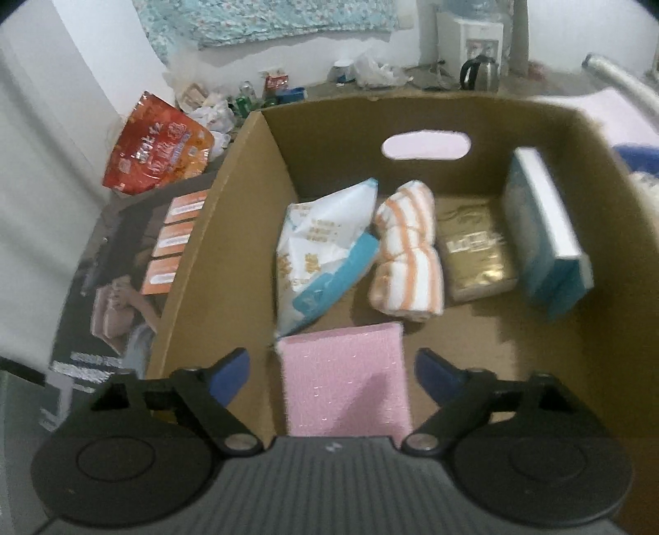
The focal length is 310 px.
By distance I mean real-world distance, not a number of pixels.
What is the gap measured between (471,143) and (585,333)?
19.0 cm

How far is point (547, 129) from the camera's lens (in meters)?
0.193

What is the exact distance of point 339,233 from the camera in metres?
0.239

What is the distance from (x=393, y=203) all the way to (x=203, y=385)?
0.671 ft

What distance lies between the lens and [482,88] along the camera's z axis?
42.65 inches

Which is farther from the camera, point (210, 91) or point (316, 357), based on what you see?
point (210, 91)

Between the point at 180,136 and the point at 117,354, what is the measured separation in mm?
1057

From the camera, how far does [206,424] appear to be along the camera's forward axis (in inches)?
2.62

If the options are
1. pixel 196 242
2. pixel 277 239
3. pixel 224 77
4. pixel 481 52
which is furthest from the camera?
pixel 224 77

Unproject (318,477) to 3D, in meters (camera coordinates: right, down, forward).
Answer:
(-0.003, 0.039, 0.052)

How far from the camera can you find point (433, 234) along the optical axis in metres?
0.232

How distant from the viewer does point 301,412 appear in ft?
0.592

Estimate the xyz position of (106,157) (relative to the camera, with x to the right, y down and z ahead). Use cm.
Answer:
(-96.0, -53.1, 96.3)

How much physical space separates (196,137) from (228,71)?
55.2cm

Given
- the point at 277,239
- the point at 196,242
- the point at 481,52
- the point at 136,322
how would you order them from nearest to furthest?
the point at 196,242 < the point at 277,239 < the point at 136,322 < the point at 481,52

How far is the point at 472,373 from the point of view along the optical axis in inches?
3.61

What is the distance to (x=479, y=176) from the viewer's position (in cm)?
25.7

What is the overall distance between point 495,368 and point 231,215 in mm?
217

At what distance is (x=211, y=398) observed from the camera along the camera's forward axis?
0.077 m

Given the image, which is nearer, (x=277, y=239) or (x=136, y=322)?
(x=277, y=239)

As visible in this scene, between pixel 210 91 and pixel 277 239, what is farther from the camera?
pixel 210 91

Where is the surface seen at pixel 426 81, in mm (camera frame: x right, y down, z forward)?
(473, -1022, 1272)

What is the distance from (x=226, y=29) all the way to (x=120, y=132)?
2.484 ft
